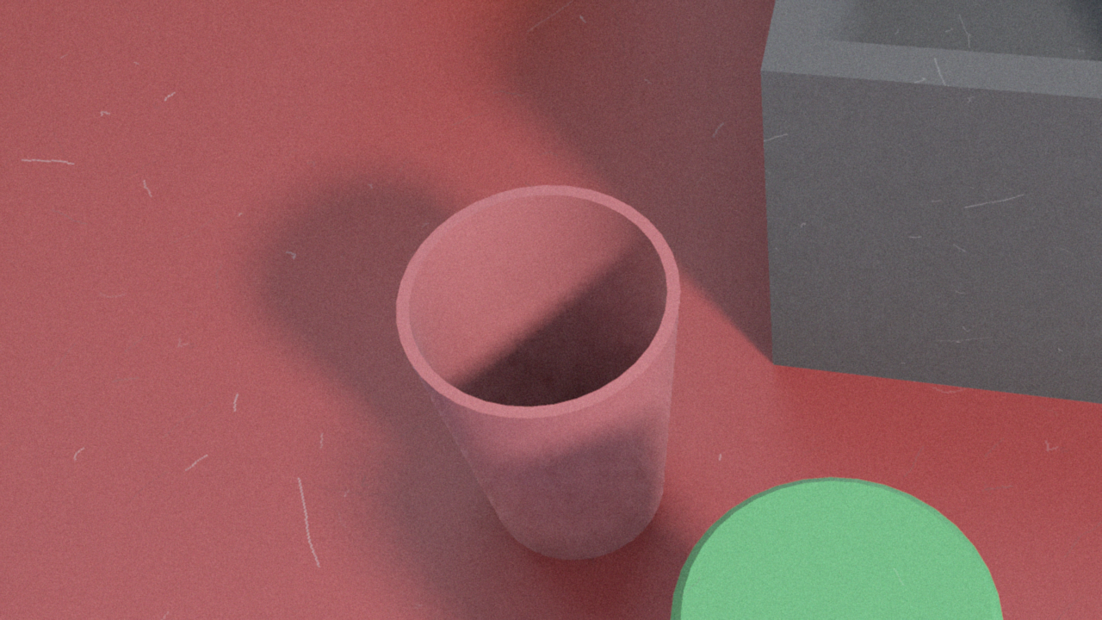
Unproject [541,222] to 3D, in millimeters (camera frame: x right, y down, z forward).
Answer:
(-2, -21, 446)

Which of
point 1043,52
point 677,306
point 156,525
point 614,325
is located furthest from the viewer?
point 1043,52

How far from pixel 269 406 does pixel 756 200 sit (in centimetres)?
15.5

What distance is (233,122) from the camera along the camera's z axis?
0.58m

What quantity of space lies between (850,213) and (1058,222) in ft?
0.16

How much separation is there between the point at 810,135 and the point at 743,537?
12.4 cm

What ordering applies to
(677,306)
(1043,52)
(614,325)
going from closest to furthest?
(677,306) → (614,325) → (1043,52)

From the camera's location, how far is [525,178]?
1.824 ft

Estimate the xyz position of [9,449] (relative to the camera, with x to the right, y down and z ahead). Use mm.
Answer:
(-156, 40, 521)

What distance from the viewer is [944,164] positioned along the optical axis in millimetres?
421

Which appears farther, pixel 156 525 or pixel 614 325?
pixel 156 525

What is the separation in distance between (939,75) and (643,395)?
9.8 centimetres

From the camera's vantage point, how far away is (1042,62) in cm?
40.0

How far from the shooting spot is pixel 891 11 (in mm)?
573

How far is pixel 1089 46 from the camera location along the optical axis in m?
0.56

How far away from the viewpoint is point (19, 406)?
0.53 meters

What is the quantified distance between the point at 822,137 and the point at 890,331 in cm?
7.8

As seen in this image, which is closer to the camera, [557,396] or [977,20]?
[557,396]

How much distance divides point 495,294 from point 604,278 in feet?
0.09

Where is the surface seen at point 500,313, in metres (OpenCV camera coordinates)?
(-0.013, 0.001, 0.464)

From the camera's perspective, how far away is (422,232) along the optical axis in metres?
0.55

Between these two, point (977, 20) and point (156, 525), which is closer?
point (156, 525)

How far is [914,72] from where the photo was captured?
0.40 m
